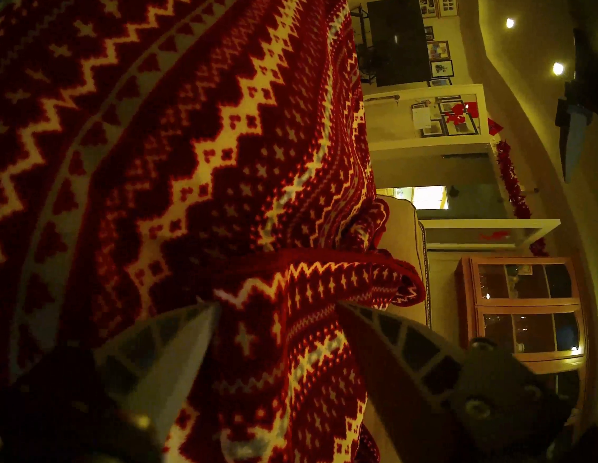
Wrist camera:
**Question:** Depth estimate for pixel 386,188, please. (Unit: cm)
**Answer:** about 429.7 centimeters

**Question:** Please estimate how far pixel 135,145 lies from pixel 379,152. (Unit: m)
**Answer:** about 3.735 meters

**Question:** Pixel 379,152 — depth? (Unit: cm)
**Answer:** about 349.4 centimeters

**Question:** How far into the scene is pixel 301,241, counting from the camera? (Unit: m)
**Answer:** about 0.229 meters

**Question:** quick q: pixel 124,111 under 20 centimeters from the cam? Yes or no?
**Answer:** yes

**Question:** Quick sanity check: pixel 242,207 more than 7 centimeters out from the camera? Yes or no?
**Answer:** yes

